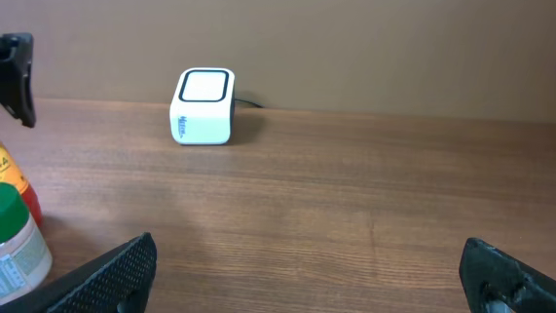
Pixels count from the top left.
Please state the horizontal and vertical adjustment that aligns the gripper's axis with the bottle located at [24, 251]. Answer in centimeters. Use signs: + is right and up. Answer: -21.5, -10.6
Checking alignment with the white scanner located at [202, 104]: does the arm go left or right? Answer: left
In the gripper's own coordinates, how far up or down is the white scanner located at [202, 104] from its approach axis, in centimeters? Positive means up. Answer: -8.4
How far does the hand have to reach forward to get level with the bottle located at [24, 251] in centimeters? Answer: 10.6
